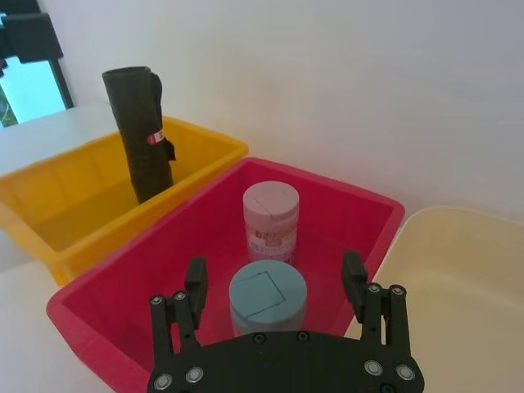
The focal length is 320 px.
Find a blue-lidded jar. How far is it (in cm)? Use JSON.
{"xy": [268, 297], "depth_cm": 19.3}
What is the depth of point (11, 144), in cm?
53.1
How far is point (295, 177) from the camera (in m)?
0.33
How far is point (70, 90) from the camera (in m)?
0.74
